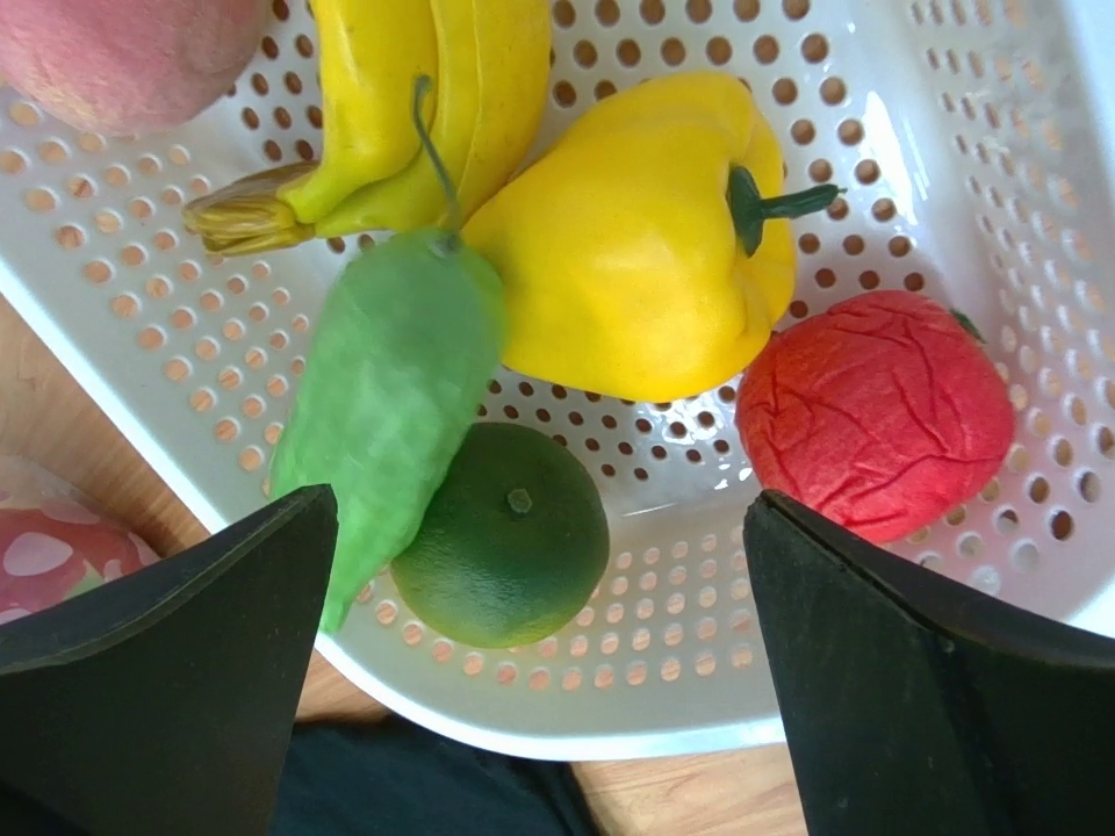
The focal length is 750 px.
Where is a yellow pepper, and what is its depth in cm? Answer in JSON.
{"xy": [641, 261], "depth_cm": 15.9}
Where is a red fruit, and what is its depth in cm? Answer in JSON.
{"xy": [869, 410], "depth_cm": 17.7}
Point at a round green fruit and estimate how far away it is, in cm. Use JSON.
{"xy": [503, 548], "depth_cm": 19.9}
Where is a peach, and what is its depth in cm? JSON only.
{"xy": [119, 35], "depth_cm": 17.4}
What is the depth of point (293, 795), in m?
0.45
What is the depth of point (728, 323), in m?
0.17
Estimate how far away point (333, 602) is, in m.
0.20
